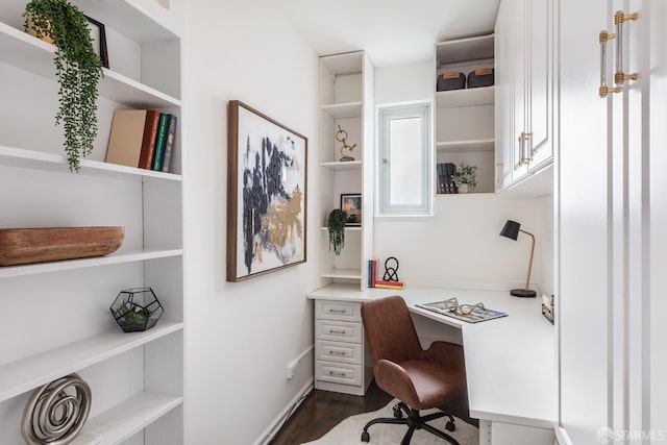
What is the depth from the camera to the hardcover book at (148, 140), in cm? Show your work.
Edge pixels: (153, 110), (145, 169)
True size across the line of sight: about 20.4 cm
Size in pixels = sqrt((153 - 145)^2 + (169 - 110)^2) = 60 px
Focal length: about 360 px
Depth = focal length * true size / size in pixels = 360 * 20.4 / 60 = 122.4 cm
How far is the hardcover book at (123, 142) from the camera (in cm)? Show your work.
Edge pixels: (130, 110), (121, 165)
True size across the line of sight: about 18.9 cm
Size in pixels = sqrt((130 - 121)^2 + (165 - 110)^2) = 56 px
Depth = focal length * true size / size in pixels = 360 * 18.9 / 56 = 121.5 cm
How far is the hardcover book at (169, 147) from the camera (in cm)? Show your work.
Edge pixels: (174, 114), (164, 172)
True size across the line of sight: about 20.8 cm
Size in pixels = sqrt((174 - 164)^2 + (172 - 114)^2) = 59 px
Depth = focal length * true size / size in pixels = 360 * 20.8 / 59 = 126.9 cm
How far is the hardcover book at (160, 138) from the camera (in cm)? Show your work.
Edge pixels: (165, 113), (155, 170)
True size across the line of sight: about 20.3 cm
Size in pixels = sqrt((165 - 155)^2 + (170 - 113)^2) = 58 px
Depth = focal length * true size / size in pixels = 360 * 20.3 / 58 = 126.0 cm
